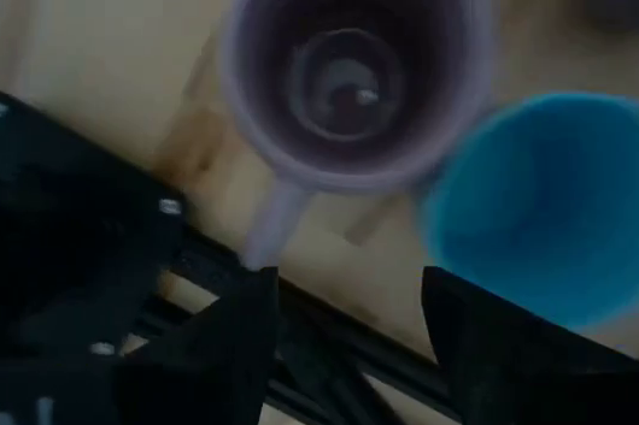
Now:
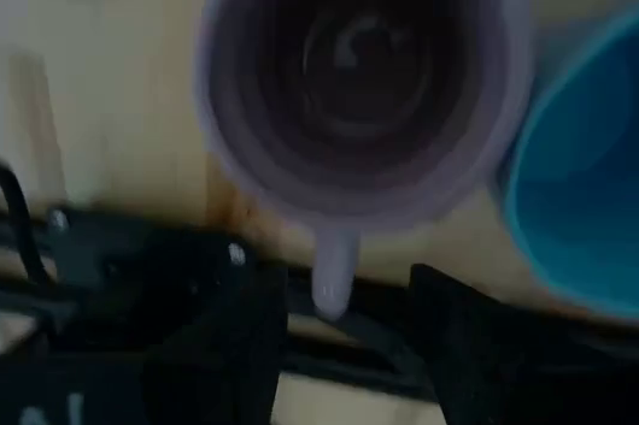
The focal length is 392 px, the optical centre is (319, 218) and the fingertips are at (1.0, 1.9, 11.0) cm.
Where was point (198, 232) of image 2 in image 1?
[139, 173]
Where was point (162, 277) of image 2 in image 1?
[81, 205]
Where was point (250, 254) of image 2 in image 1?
[184, 211]
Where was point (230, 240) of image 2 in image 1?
[168, 193]
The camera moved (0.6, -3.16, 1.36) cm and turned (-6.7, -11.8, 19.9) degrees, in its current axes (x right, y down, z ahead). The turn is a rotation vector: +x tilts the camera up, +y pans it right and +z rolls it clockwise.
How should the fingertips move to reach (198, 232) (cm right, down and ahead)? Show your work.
In image 1: (139, 173)
Lens distortion: small
Without the rotation = (139, 173) rotated by (6.7, 11.8, -19.9) degrees = (215, 179)
Disparity in y = 179 - 232 = -53 px
Pixels from centre = 179 - 218 = -39 px
Depth = (focal length * move down - pixels from centre * move ahead) / disparity = (392 * (-3.16) - (-39) * 1.36) / (-53) = (-1238.72 - (-53.04)) / (-53) = -1185.68 / (-53) = 22.4 cm
Right of the camera = (x - centre x) * depth / focal length = (198 - 319) * 22.4 / 392 = -6.9 cm
Down from the camera = (y - centre y) * depth / focal length = (232 - 218) * 22.4 / 392 = 0.8 cm
From the fingertips = (right, down, depth) - fingertips = (-6.9, 0.8, 22.4) - (1.0, 1.9, 11.0) = (-7.9, -1.1, 11.4) cm
Between the fingers? no
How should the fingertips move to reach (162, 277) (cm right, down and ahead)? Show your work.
In image 1: (81, 205)
Lens distortion: small
Without the rotation = (81, 205) rotated by (6.7, 11.8, -19.9) degrees = (180, 224)
Disparity in y = 224 - 277 = -53 px
Pixels from centre = 224 - 218 = 6 px
Depth = (focal length * move down - pixels from centre * move ahead) / disparity = (392 * (-3.16) - 6 * 1.36) / (-53) = (-1238.72 - 8.16) / (-53) = -1246.88 / (-53) = 23.5 cm
Right of the camera = (x - centre x) * depth / focal length = (162 - 319) * 23.5 / 392 = -9.4 cm
Down from the camera = (y - centre y) * depth / focal length = (277 - 218) * 23.5 / 392 = 3.5 cm
From the fingertips = (right, down, depth) - fingertips = (-9.4, 3.5, 23.5) - (1.0, 1.9, 11.0) = (-10.4, 1.6, 12.5) cm
Between the fingers? no
